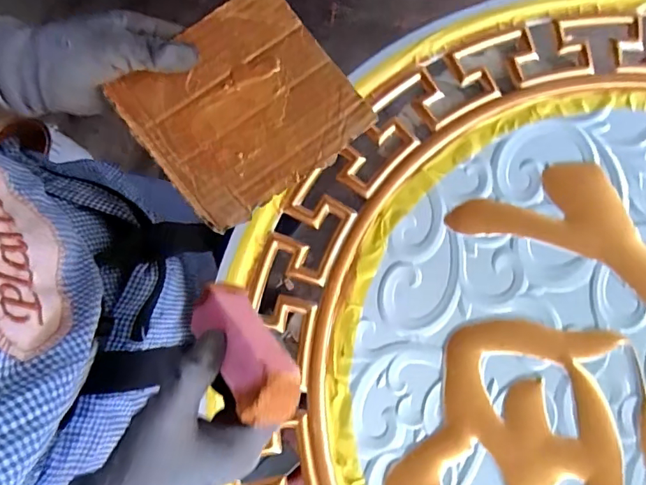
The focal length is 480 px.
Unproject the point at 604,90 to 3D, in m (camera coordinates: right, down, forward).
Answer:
(0.298, -0.161, 0.496)

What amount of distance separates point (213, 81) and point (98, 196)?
0.457ft

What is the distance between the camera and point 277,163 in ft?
1.26

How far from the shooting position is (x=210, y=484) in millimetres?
280

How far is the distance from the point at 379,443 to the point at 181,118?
12.86 inches

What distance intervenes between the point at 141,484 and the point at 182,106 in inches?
10.49

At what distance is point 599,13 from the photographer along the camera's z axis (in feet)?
1.69

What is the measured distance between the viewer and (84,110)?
39.3 centimetres

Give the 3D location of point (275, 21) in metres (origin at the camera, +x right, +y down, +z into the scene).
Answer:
(-0.039, -0.185, 0.406)

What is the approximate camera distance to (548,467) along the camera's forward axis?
16.42 inches

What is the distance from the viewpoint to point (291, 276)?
47.5 cm

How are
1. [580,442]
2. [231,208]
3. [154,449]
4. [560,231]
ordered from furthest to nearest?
1. [560,231]
2. [580,442]
3. [231,208]
4. [154,449]

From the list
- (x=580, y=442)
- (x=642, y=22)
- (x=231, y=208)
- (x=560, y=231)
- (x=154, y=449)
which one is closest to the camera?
(x=154, y=449)

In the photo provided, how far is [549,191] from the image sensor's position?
0.47 meters

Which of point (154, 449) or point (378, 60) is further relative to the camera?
point (378, 60)

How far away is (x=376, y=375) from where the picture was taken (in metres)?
0.45

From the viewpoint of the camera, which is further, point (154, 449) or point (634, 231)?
point (634, 231)

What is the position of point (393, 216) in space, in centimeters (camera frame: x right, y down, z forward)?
(7.1, -2.6, 47.5)

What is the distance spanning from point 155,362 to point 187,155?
0.20m

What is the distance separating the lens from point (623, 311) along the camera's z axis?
0.44 metres

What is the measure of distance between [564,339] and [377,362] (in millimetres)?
176

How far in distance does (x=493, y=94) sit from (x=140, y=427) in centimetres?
44.5

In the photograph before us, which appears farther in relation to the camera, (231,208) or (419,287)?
(419,287)
